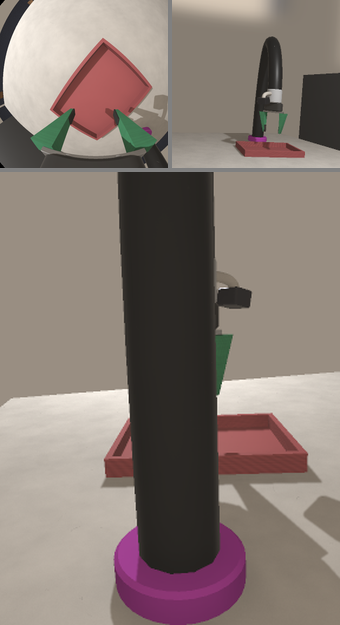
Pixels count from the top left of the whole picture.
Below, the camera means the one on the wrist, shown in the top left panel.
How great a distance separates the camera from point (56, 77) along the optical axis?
0.198 meters

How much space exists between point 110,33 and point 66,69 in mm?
144

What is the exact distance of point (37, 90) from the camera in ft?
0.714

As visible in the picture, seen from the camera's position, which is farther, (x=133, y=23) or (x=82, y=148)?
(x=82, y=148)

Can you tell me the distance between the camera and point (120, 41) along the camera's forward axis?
0.505ft

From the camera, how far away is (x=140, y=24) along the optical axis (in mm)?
128

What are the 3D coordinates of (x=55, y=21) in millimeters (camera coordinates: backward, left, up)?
(-168, 94, 187)

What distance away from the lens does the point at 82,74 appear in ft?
0.597

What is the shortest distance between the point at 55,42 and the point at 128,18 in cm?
21.8

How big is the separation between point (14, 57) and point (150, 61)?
1.601 feet

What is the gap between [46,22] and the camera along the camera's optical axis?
0.567 feet

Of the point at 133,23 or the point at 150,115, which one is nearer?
the point at 133,23

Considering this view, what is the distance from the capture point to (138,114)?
7.09 inches

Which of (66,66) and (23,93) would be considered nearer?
(66,66)

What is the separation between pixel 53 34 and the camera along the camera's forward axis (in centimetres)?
17.7

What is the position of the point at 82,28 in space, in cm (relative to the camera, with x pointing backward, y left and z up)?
(-16.3, 0.8, 14.2)

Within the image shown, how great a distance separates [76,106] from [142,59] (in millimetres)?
219
